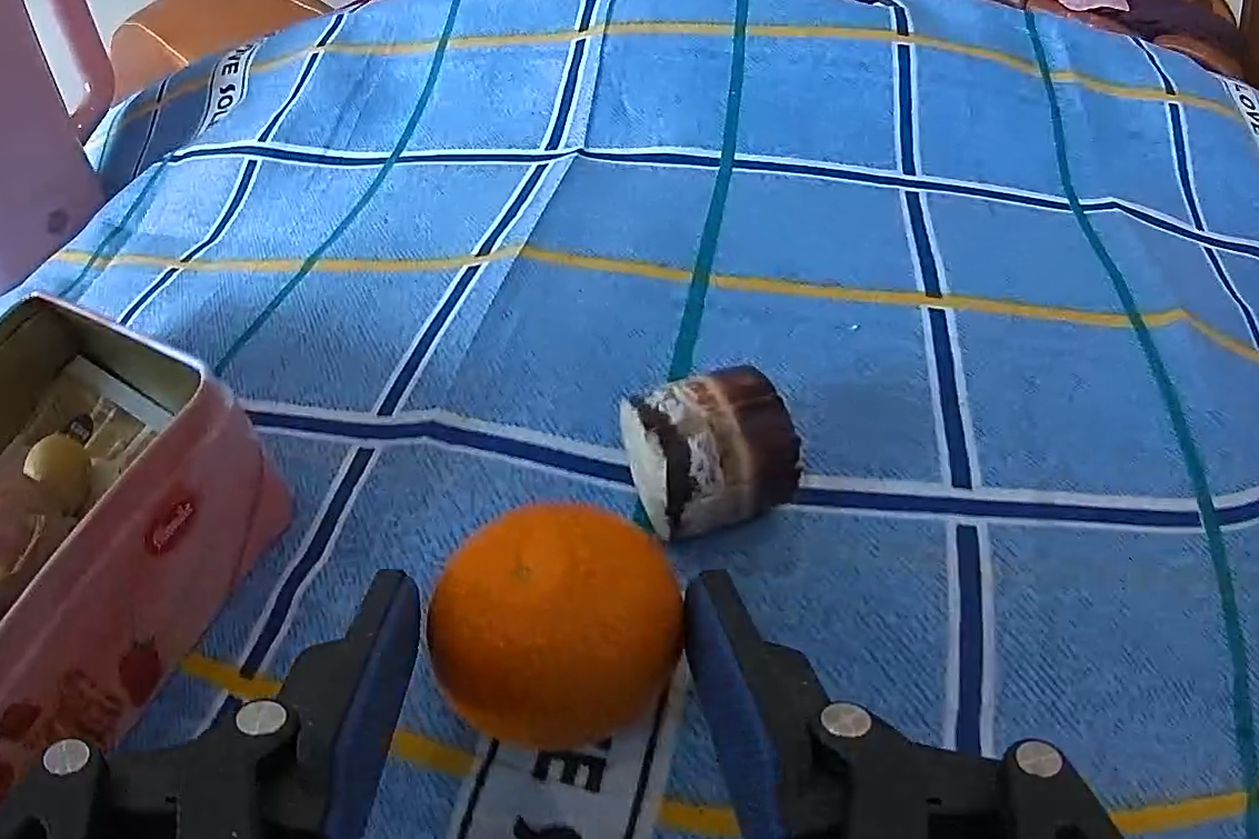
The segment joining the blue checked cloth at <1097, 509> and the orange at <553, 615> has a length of 13.8 cm.
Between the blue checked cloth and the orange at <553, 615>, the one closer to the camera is the orange.
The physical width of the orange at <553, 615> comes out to 4.4 cm.
